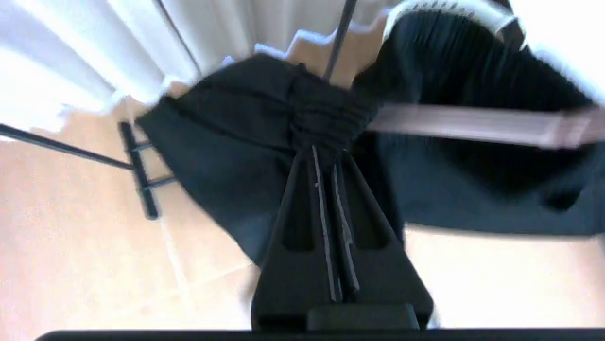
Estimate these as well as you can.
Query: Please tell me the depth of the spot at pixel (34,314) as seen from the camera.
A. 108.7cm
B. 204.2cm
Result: A.
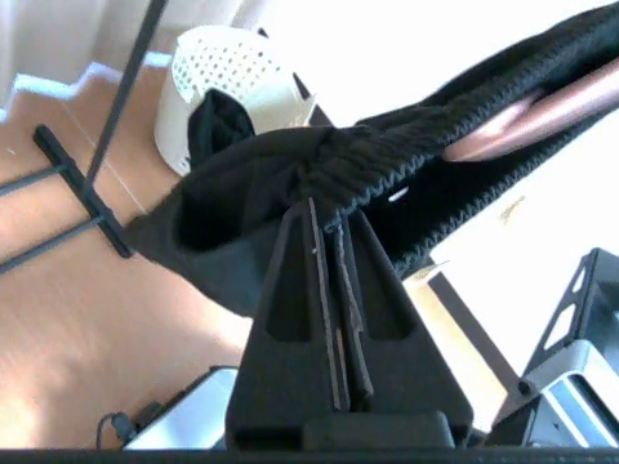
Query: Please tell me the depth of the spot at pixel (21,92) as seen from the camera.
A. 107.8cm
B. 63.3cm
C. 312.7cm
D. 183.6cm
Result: A.
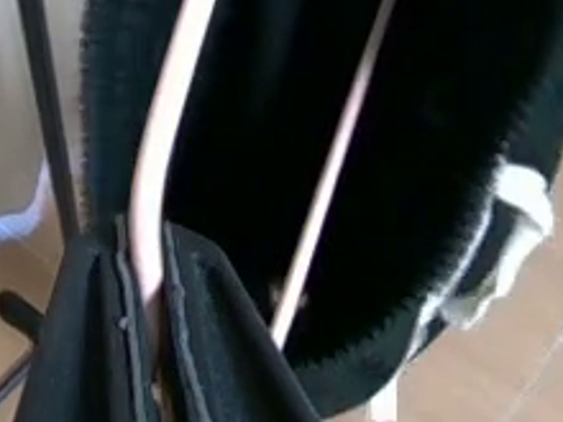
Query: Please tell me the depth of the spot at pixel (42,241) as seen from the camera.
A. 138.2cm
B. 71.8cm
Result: A.
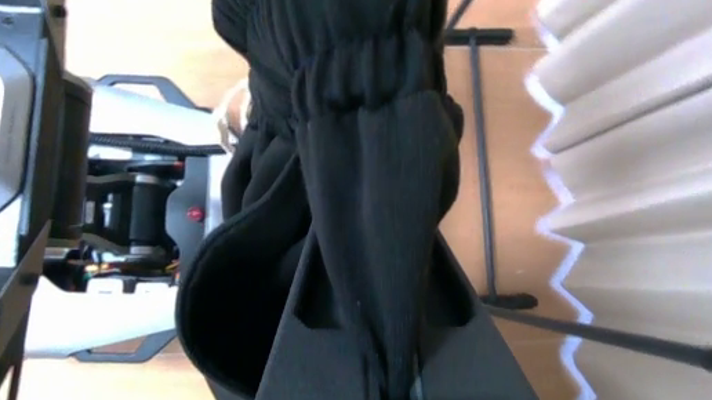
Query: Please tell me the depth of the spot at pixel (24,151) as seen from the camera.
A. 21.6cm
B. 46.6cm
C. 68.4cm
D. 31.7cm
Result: D.
